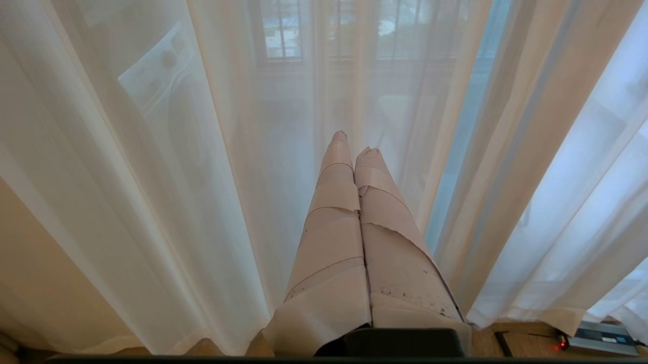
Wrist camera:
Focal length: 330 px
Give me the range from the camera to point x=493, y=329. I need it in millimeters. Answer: 1130
